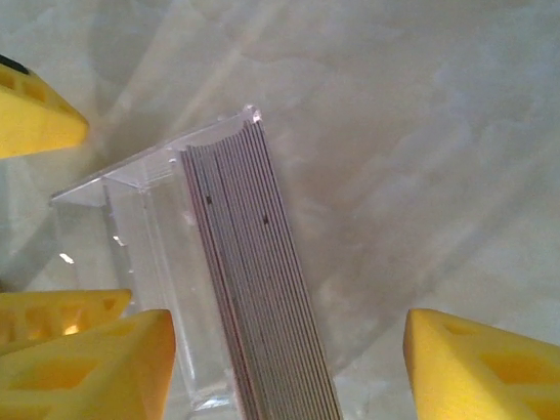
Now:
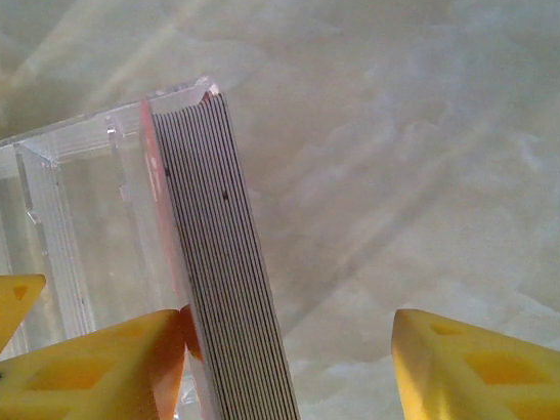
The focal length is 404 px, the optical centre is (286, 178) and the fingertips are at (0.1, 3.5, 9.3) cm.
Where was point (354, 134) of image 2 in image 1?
[425, 141]
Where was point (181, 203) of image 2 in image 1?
[223, 228]
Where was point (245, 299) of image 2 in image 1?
[285, 317]
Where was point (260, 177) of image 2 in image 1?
[328, 192]
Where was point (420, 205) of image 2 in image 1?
[506, 213]
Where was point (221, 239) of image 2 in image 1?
[262, 260]
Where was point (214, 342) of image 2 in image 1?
[253, 357]
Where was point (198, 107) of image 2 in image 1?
[236, 136]
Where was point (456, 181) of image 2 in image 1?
[549, 185]
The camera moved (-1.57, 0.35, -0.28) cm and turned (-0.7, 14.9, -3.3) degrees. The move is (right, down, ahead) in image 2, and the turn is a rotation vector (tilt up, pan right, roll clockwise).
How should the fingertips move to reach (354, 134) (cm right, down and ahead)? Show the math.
In image 1: (425, 141)
Lens distortion: small
Corrected for the turn = (425, 141) rotated by (0.7, -14.9, 3.3) degrees = (317, 143)
Shift in x = 317 - 354 = -37 px
Pixels from centre = 317 - 286 = 31 px
Depth = (focal length × move right - pixels from centre × move ahead) / shift = (404 × (-1.57) - 31 × (-0.28)) / (-37) = (-634.28 - (-8.68)) / (-37) = -625.6 / (-37) = 16.9 cm
Right of the camera = (x - centre x) × depth / focal length = (354 - 286) × 16.9 / 404 = 2.8 cm
Down from the camera = (y - centre y) × depth / focal length = (134 - 178) × 16.9 / 404 = -1.8 cm
Offset = (right, down, depth) - fingertips = (2.8, -1.8, 16.9) - (0.1, 3.5, 9.3) = (2.7, -5.3, 7.6) cm
Between the fingers? no
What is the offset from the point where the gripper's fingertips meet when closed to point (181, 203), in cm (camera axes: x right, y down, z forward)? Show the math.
In image 1: (223, 228)
Lens distortion: small
Corrected for the turn = (223, 228) rotated by (0.7, -14.9, 3.3) degrees = (105, 220)
Shift in x = 105 - 181 = -76 px
Pixels from centre = 105 - 286 = -181 px
Depth = (focal length × move right - pixels from centre × move ahead) / shift = (404 × (-1.57) - (-181) × (-0.28)) / (-76) = (-634.28 - 50.68) / (-76) = -684.96 / (-76) = 9.0 cm
Right of the camera = (x - centre x) × depth / focal length = (181 - 286) × 9.0 / 404 = -2.3 cm
Down from the camera = (y - centre y) × depth / focal length = (203 - 178) × 9.0 / 404 = 0.6 cm
Offset = (right, down, depth) - fingertips = (-2.3, 0.6, 9.0) - (0.1, 3.5, 9.3) = (-2.4, -2.9, -0.3) cm
Between the fingers? no
